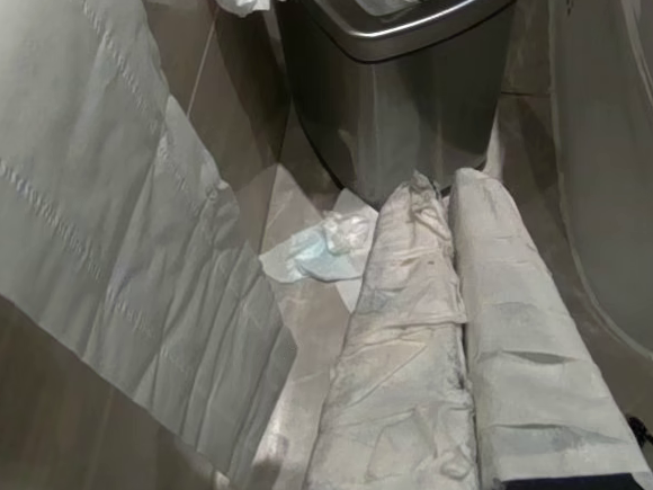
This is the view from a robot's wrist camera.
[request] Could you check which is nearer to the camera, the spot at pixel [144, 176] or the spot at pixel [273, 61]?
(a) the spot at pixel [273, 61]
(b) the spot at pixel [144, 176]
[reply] (b)
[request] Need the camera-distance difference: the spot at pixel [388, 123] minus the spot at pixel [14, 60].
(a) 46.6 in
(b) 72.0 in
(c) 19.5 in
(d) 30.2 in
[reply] (c)
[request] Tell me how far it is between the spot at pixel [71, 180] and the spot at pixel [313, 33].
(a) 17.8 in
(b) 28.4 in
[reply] (a)
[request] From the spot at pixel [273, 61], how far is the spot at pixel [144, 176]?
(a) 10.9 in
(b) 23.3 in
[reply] (b)
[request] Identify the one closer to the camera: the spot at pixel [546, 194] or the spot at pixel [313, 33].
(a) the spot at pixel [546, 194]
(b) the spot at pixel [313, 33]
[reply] (b)
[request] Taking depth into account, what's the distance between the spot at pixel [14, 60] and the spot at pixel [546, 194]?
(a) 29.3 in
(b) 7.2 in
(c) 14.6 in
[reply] (a)
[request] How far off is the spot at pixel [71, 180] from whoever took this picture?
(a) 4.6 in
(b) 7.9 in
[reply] (b)
